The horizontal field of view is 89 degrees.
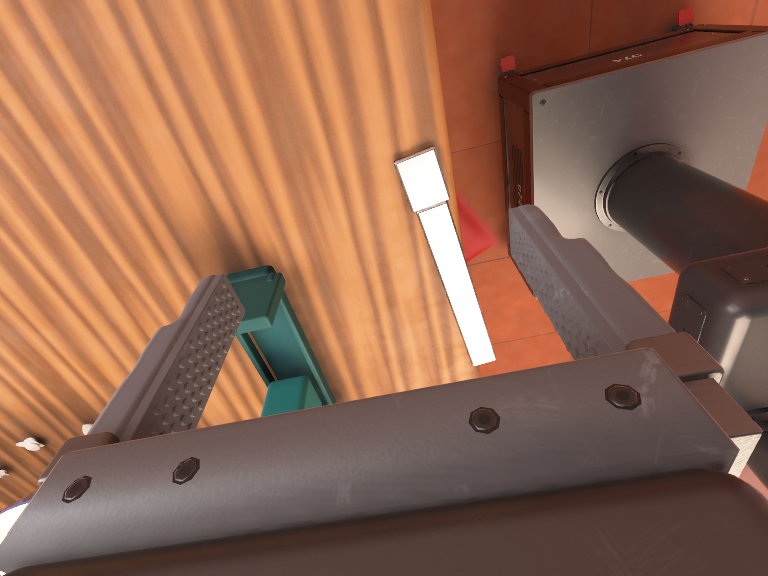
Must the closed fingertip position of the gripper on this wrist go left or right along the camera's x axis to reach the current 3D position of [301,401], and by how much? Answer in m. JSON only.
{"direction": "left", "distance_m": 0.094}

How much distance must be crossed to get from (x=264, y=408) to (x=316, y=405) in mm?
69

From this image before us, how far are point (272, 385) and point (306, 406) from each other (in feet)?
0.20

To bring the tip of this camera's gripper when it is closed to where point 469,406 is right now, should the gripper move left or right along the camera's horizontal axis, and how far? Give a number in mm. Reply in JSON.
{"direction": "right", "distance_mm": 20}

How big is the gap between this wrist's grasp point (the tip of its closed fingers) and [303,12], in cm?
28.4

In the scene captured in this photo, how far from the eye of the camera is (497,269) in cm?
131.3

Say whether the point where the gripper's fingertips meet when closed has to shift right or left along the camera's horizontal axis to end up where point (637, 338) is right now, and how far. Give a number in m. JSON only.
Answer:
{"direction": "right", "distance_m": 0.059}

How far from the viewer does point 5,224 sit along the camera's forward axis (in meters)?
0.42

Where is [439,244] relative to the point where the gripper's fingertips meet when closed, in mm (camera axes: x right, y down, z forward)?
(70, -40, 294)

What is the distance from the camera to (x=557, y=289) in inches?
4.17

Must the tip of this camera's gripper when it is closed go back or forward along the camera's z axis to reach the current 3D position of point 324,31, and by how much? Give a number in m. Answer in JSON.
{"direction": "forward", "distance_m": 0.179}

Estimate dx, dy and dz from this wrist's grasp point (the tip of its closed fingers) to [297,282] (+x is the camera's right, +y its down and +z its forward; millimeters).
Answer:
(-99, 3, 324)

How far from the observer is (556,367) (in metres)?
0.07

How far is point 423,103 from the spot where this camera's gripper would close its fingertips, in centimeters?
27.3

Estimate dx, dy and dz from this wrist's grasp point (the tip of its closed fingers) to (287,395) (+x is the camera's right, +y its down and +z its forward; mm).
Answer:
(-114, 144, 333)

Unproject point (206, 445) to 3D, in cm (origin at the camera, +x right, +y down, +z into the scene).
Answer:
(-3.2, 2.8, 7.0)

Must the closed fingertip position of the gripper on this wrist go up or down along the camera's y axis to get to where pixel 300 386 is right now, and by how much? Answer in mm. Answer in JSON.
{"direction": "down", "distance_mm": 134}

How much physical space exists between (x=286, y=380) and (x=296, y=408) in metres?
0.05

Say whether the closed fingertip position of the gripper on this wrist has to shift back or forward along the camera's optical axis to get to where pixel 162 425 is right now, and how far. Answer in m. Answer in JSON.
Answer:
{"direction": "back", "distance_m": 0.050}

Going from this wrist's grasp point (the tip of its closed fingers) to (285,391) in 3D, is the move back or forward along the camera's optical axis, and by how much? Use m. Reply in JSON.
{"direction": "forward", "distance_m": 0.340}
